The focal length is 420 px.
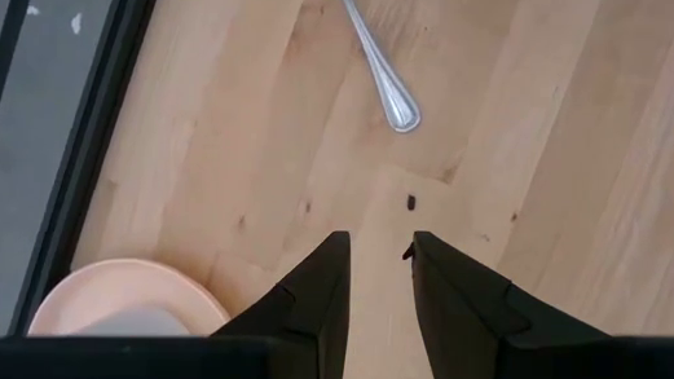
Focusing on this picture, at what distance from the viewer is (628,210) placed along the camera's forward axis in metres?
0.256

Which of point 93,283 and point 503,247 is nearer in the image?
point 503,247

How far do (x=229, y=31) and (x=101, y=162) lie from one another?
14.3 cm

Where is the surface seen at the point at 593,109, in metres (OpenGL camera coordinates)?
(0.162, 0.051, -0.258)

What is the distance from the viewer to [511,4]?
26.6 cm

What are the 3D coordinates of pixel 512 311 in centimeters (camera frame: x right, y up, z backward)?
(2.7, -1.9, -6.5)

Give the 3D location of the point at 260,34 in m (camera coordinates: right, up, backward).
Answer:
(-0.055, 0.112, -0.301)

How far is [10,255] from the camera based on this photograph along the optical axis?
1423mm

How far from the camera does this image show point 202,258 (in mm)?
317

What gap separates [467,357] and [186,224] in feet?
0.925

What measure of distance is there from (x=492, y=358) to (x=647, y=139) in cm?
26.0

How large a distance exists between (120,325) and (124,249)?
0.057 m

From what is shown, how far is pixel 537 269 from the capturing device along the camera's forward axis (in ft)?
0.881

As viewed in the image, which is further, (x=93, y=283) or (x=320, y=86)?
(x=93, y=283)

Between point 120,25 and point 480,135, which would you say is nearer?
point 480,135

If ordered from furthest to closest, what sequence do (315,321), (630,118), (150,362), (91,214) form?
(91,214) → (630,118) → (315,321) → (150,362)

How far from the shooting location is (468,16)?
27.1cm

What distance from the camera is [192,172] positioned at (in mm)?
316

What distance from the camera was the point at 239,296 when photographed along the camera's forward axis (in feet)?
1.025

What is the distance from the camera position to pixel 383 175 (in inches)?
11.29

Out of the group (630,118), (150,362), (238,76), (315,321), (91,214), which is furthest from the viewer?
(91,214)

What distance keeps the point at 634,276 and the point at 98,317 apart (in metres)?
0.376

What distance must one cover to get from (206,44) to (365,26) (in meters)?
0.119
